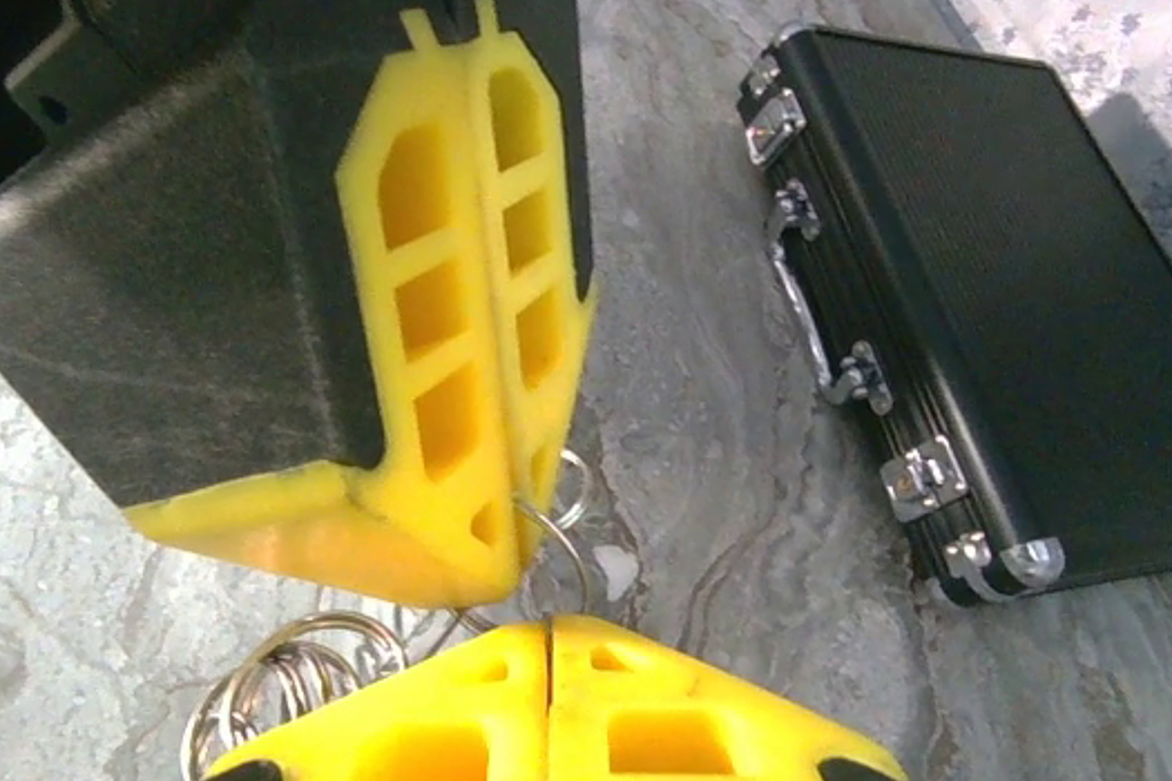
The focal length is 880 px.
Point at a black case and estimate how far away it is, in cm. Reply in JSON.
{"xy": [1050, 396], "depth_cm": 37.7}
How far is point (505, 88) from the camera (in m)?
0.093
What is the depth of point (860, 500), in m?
0.399
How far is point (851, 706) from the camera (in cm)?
34.6
